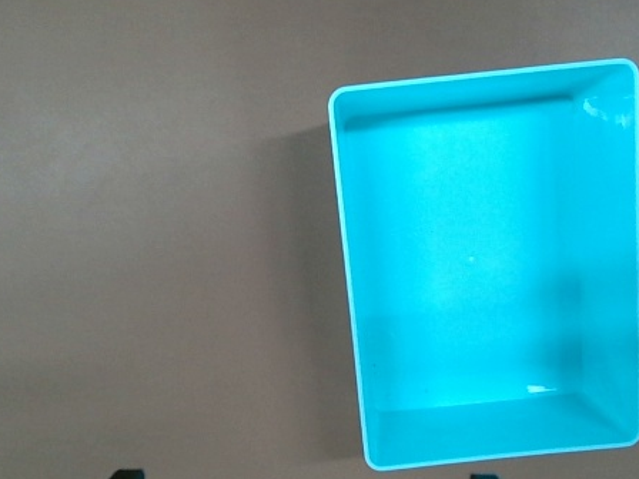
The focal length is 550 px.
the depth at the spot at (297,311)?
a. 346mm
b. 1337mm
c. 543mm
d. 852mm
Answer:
c. 543mm
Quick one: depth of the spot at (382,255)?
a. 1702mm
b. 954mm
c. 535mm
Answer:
c. 535mm
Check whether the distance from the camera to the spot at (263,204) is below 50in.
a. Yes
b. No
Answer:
a. Yes
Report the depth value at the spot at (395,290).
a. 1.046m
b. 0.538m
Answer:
b. 0.538m
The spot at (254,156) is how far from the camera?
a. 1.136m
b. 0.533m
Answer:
b. 0.533m
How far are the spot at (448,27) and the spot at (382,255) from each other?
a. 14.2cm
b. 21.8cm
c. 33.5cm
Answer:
b. 21.8cm
